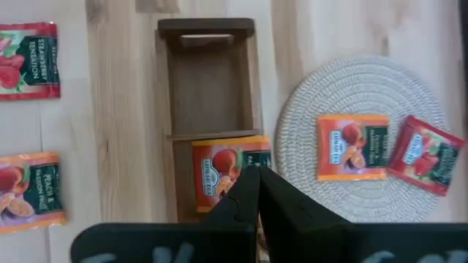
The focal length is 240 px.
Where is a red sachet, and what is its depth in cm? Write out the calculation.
Location: (425, 155)
Edges: (413, 183), (437, 129)
Apparent size = √((437 - 413)² + (183 - 129)²) = 59 px
Real size ≈ 6.4 cm
Distance from the camera = focal length · real size / apparent size = 240 · 6.4 / 59 = 26.0 cm
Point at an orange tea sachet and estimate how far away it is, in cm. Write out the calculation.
Location: (353, 134)
Edges: (353, 115), (353, 179)
Apparent size = 179 - 115 = 64 px
Real size ≈ 6.4 cm
Distance from the camera = focal length · real size / apparent size = 240 · 6.4 / 64 = 24.0 cm
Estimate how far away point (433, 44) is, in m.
0.268
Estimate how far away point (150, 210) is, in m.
0.221
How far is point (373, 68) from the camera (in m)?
0.249
